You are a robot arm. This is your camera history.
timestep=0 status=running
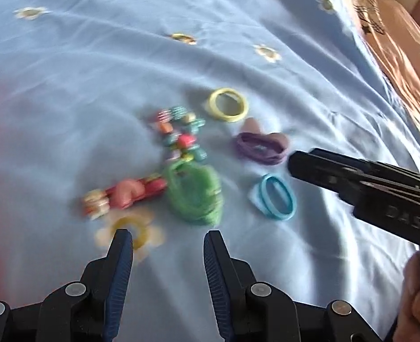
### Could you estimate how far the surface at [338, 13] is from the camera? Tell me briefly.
About 0.488 metres from the camera.

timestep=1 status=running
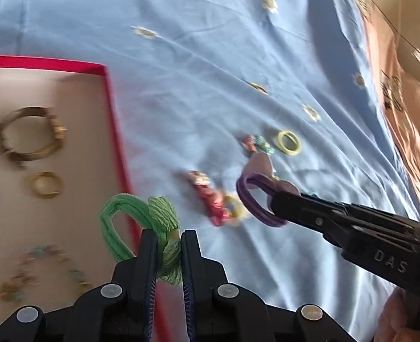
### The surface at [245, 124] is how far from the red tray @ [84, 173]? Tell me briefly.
About 0.221 metres.

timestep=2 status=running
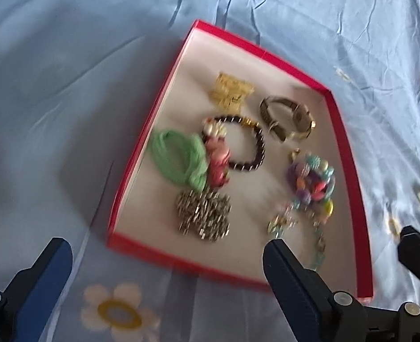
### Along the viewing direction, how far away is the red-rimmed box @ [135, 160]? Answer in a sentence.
It's about 0.167 metres away.

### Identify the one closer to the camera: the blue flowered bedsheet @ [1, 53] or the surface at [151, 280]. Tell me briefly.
The surface at [151, 280], by the look of it.

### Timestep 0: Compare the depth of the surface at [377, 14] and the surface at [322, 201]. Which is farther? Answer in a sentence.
The surface at [377, 14] is further away.

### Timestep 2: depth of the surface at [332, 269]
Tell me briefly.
0.210 metres from the camera.

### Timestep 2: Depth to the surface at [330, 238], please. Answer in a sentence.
The surface at [330, 238] sits about 0.229 metres away.

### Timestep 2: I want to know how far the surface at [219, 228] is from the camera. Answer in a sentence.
The camera is 0.188 metres from the surface at [219, 228].

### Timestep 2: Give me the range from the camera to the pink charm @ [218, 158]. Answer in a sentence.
Its depth is about 0.206 metres.

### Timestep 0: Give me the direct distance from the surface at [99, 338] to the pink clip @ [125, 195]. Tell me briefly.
~0.126 metres

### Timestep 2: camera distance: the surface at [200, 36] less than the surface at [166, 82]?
No

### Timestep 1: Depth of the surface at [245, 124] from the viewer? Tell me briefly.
Roughly 0.360 metres.

